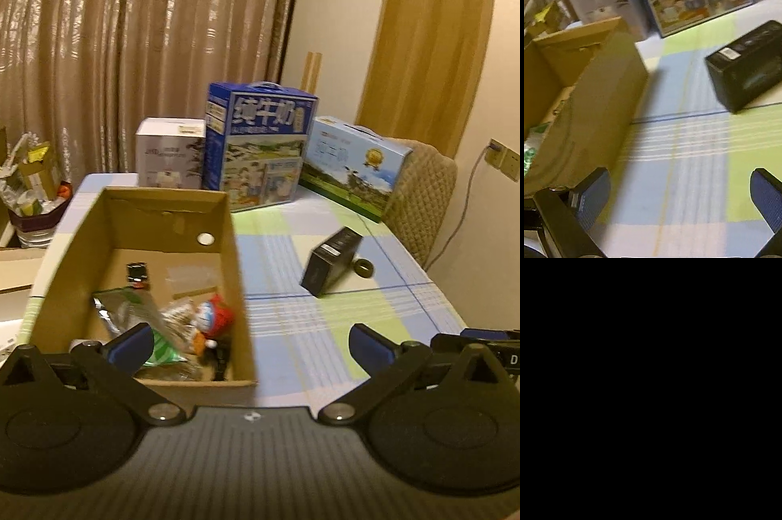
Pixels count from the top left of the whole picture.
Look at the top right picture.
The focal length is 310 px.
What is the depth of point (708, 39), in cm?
60.2
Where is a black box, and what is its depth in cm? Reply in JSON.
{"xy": [749, 65], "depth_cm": 40.5}
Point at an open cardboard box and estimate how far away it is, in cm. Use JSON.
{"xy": [598, 86], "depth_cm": 40.6}
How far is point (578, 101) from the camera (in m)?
0.361
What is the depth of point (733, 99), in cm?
41.8
